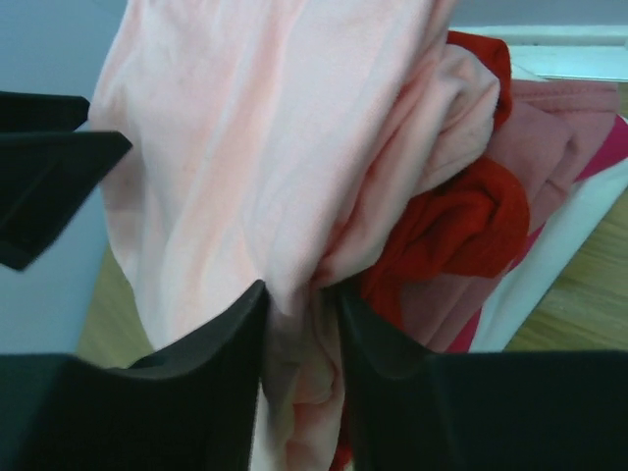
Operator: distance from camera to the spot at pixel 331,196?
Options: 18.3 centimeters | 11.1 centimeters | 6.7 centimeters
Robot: 11.1 centimeters
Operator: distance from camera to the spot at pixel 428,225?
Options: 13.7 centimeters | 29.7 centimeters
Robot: 13.7 centimeters
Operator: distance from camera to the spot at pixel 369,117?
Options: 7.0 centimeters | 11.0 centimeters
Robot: 11.0 centimeters
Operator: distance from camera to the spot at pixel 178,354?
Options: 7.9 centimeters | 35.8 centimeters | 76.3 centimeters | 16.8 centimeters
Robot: 7.9 centimeters
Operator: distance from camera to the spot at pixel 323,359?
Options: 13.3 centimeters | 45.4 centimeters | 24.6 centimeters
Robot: 13.3 centimeters
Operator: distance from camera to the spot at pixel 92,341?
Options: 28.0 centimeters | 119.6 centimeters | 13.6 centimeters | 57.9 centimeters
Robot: 57.9 centimeters
